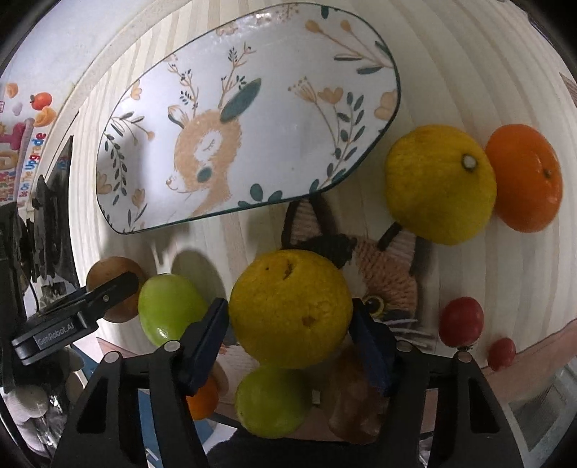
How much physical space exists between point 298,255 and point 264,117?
9.1cm

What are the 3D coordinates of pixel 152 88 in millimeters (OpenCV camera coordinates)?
(-129, -151, 145)

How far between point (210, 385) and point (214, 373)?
17 millimetres

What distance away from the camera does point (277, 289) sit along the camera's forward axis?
9.4 cm

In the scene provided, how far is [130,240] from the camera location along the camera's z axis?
0.628 feet

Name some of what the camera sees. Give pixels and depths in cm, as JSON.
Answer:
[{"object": "knitted cat-face mat", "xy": [382, 274], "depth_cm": 12.5}, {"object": "yellow citrus", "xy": [290, 310], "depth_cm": 9.0}]

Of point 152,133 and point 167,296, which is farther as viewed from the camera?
point 152,133

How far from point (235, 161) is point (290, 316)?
0.102 m

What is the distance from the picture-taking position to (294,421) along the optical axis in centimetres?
10.6

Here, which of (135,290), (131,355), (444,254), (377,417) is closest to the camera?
(377,417)

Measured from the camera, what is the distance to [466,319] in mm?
90

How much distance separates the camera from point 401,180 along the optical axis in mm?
80

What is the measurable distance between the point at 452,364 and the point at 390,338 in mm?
31

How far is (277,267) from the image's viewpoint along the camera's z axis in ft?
0.334

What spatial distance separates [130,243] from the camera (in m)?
0.193

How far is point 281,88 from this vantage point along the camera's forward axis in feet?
0.394

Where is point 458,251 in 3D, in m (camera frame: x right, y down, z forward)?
(0.106, 0.004, 0.108)

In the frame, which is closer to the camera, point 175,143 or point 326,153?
point 326,153
